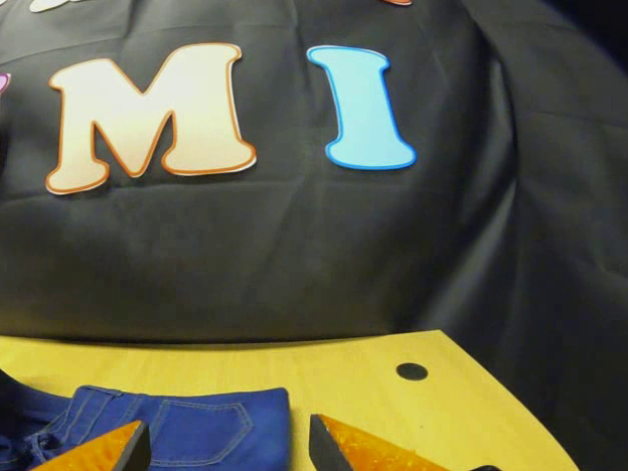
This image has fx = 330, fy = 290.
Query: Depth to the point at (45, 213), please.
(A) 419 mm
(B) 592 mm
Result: A
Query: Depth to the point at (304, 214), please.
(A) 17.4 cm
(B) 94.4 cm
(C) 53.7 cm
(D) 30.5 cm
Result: C
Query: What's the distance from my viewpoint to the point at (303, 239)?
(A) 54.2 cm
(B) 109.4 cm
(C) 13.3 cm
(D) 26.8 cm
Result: A
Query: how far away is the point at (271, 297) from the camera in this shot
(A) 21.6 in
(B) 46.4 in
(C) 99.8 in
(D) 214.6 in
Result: A
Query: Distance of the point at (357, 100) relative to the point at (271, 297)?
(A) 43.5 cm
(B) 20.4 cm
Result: A
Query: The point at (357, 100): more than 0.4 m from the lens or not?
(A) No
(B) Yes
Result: B
